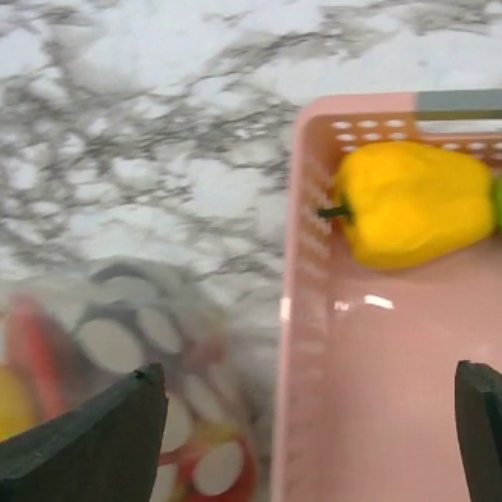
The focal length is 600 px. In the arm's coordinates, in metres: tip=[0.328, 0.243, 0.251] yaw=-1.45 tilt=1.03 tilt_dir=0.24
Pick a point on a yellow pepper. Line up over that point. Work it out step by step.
Yellow pepper: pixel (415, 202)
Where the gripper would land: (400, 386)
Offset right in the picture ≈ 0.017 m
Offset up in the picture ≈ 0.098 m
Picture right, in the arm's axes = (cos(yaw), sin(yaw)) = (cos(-1.45), sin(-1.45)) = (0.121, -0.993)
Picture up, in the arm's axes = (-sin(yaw), cos(yaw)) = (0.993, 0.121)
Move = offset right × picture right + offset up × picture up = 0.017 × (0.121, -0.993) + 0.098 × (0.993, 0.121) = (0.099, -0.005) m
Goal = tip + move = (0.328, 0.243) + (0.099, -0.005) = (0.427, 0.238) m
Distance to move = √(0.099² + (-0.005)²) = 0.099 m
Lined up before the move (within 0.02 m)? 0.099 ≥ 0.02, so no
